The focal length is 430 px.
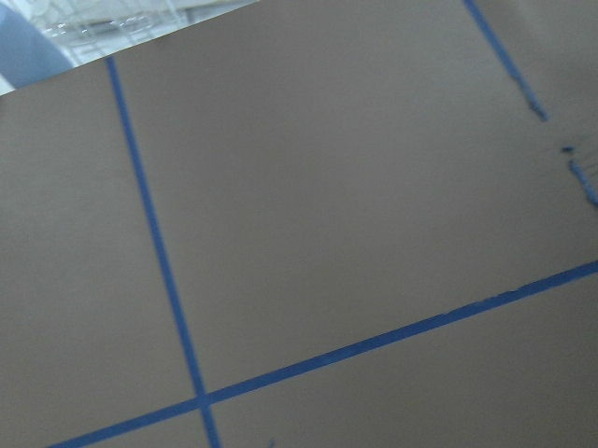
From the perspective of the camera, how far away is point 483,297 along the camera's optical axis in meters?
0.39

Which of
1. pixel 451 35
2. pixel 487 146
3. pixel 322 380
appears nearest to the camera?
pixel 322 380

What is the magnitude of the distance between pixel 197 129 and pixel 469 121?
28.1cm

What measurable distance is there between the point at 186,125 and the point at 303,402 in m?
0.31

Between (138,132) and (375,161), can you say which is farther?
(138,132)

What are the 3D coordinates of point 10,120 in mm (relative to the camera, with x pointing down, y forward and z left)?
(-122, 499, 333)

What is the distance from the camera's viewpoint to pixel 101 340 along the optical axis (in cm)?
41.8

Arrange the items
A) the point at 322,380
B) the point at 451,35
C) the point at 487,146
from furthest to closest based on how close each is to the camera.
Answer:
1. the point at 451,35
2. the point at 487,146
3. the point at 322,380

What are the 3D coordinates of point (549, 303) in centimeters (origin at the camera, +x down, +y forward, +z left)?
(6.8, 38.0, -21.9)

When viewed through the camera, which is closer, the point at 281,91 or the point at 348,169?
the point at 348,169

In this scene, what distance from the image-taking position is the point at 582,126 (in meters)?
0.42

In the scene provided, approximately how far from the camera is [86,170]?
1.542 ft

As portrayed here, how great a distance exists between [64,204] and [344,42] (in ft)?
1.14

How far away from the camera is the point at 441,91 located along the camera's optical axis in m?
0.45

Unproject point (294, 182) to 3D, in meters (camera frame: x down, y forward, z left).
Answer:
(-0.045, 0.439, 0.005)

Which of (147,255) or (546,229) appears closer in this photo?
(546,229)

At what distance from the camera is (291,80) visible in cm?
47.1

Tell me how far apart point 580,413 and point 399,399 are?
14.7cm

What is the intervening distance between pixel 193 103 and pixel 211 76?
0.04m

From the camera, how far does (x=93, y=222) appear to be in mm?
453

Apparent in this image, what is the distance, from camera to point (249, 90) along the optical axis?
47.4 cm

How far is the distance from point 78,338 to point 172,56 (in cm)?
32.0

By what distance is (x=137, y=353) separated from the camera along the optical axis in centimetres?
41.1
